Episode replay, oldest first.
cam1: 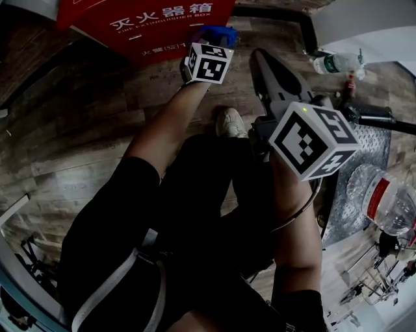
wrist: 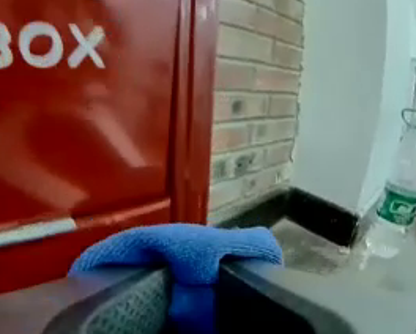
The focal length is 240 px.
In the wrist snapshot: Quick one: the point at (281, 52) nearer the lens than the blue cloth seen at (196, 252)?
nope

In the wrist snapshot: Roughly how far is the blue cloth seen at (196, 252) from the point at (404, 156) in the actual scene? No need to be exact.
56 cm

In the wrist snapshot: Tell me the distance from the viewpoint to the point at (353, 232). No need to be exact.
52 cm

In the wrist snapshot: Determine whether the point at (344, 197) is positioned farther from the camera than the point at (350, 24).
yep

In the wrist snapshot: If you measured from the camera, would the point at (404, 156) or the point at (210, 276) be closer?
the point at (210, 276)

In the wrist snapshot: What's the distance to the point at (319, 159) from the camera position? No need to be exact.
57 cm

